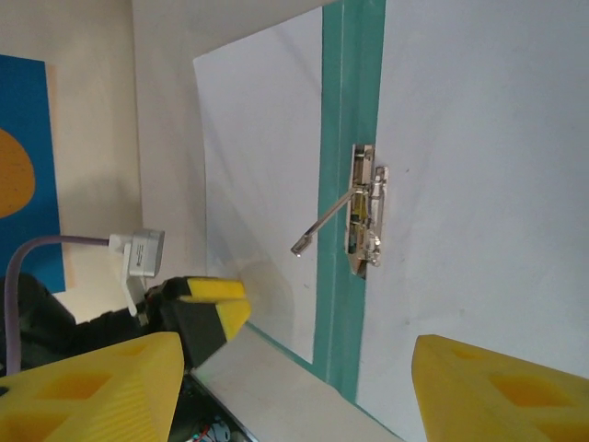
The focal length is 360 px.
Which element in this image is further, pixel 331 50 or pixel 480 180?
pixel 331 50

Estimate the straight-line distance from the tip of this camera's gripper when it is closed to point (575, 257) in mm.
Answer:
152

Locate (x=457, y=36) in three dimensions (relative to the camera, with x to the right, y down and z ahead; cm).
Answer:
(9.2, -10.3, 20.0)

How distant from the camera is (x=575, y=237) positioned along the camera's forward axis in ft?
0.55

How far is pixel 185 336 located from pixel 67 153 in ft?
1.76

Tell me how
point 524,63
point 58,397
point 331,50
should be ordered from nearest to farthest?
point 58,397 < point 524,63 < point 331,50

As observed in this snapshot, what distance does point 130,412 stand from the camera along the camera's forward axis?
6.7 centimetres

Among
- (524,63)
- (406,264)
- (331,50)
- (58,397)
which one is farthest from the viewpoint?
(331,50)

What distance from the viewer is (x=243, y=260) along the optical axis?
40.5 centimetres

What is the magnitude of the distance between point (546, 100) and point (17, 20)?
76.4 centimetres

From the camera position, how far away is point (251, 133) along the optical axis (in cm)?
36.9

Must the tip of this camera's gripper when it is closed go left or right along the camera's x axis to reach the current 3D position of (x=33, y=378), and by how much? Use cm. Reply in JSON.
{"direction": "left", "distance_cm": 5.0}

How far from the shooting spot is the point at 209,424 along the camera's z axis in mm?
495

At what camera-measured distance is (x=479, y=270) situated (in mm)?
203

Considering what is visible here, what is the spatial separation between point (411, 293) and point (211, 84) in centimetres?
33.1

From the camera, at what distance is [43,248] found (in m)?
0.66

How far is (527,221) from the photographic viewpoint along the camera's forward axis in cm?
18.2

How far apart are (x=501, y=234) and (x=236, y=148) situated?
11.00 inches

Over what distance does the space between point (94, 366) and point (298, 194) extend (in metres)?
0.26

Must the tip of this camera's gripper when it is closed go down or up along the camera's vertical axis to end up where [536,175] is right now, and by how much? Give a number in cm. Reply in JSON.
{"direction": "up", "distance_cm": 5.6}

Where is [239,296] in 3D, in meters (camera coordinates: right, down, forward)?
(-0.059, 0.083, 0.402)

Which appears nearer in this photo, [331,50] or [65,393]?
[65,393]

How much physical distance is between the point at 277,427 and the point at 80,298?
1.704 ft

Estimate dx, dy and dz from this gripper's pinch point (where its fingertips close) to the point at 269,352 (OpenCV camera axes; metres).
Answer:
(-0.026, 0.105, 0.288)

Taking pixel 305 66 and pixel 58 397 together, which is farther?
pixel 305 66

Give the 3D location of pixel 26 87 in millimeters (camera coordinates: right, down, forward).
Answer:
(-455, -229, 611)

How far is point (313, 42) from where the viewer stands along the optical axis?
28.9 centimetres
